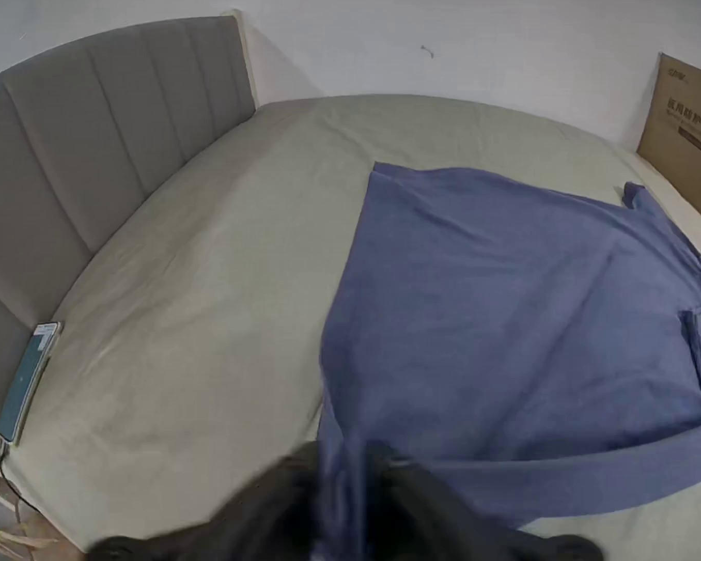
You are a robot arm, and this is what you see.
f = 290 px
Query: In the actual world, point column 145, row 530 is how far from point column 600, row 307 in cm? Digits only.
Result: 42.0
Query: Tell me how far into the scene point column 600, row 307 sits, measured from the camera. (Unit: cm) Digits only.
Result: 21.8
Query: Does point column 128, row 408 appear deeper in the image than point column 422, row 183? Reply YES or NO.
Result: NO
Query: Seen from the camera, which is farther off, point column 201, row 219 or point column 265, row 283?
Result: point column 201, row 219
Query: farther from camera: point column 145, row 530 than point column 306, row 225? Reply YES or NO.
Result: NO
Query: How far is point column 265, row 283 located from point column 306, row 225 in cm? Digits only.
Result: 9.3
